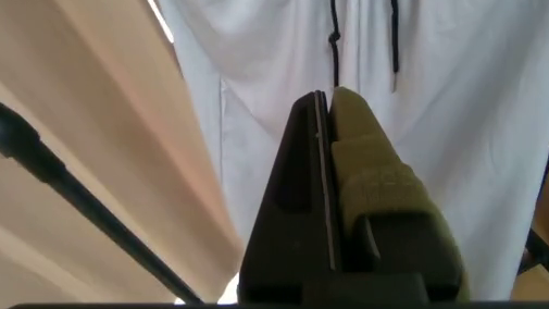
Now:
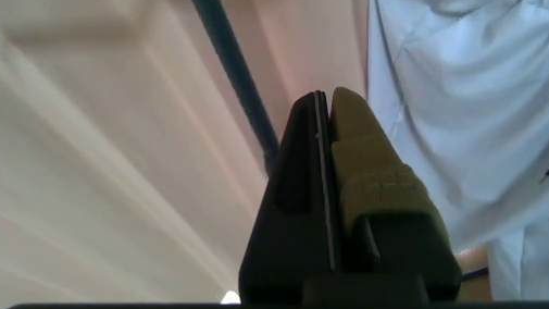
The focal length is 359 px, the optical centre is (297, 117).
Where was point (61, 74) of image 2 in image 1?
out of view
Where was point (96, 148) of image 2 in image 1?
out of view
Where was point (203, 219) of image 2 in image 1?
[42, 229]
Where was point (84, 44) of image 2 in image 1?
out of view
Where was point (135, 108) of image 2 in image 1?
out of view
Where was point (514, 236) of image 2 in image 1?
hidden
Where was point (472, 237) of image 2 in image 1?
hidden
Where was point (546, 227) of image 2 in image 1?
hidden
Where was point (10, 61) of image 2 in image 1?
out of view
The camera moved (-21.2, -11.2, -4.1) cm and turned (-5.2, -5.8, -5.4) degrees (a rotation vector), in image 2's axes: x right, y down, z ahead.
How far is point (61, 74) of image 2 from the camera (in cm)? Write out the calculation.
Same point in image 1: out of view, so can't triangulate
Estimated depth: about 45.0 cm
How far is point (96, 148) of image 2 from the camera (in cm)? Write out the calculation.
Same point in image 1: out of view, so can't triangulate
Estimated depth: about 55.4 cm
